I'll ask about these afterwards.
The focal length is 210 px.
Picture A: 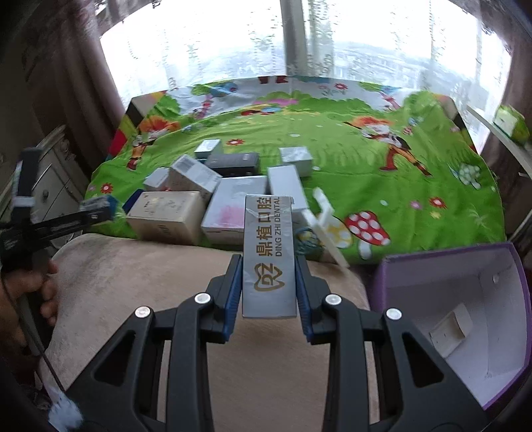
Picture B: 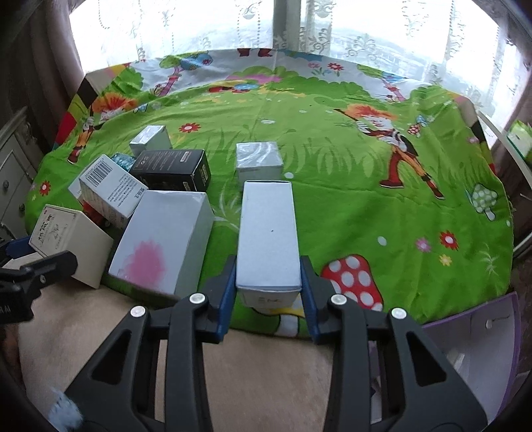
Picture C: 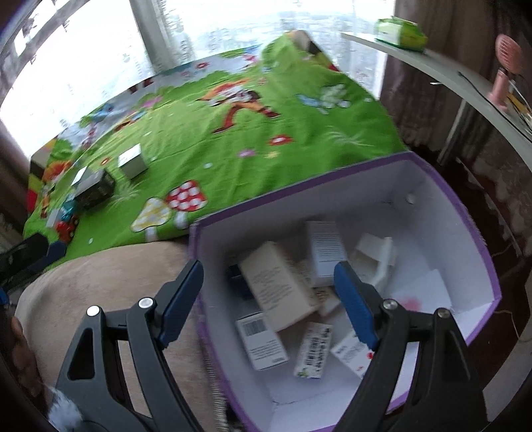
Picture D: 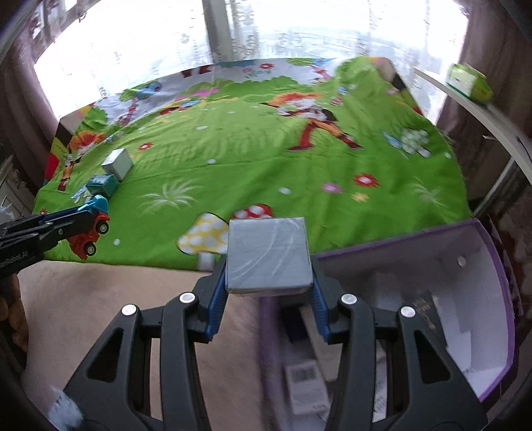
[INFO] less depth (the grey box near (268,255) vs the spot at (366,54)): grey box near (268,255)
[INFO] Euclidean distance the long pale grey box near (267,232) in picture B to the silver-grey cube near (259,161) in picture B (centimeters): 9.4
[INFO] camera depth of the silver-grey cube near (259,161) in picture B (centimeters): 19.2
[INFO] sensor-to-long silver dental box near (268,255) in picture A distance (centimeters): 11.4
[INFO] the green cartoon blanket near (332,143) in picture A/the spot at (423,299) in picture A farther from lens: green cartoon blanket near (332,143) in picture A
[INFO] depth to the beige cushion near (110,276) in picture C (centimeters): 14.2
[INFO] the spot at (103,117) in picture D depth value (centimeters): 44.8
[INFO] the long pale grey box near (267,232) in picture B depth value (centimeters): 12.0
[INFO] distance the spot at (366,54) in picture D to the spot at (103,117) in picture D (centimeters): 84.5
